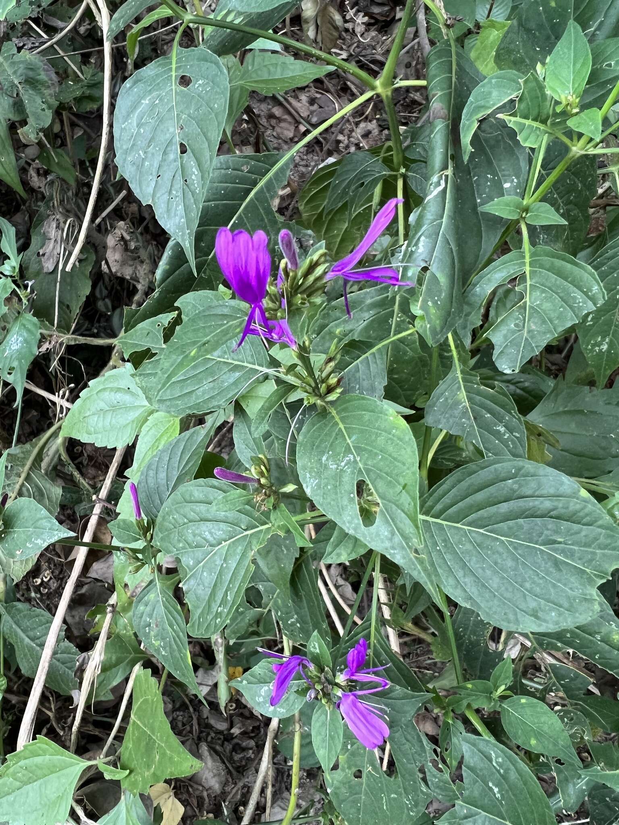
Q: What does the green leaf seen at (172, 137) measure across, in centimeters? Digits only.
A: 3.7
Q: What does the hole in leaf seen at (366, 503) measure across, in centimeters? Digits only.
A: 0.7
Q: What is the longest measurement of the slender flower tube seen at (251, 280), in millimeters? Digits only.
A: 33
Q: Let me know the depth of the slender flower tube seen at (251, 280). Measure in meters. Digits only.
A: 0.192
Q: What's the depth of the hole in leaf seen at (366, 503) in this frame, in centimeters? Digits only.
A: 24.3
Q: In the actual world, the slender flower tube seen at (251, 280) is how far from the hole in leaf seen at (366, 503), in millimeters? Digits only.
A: 90
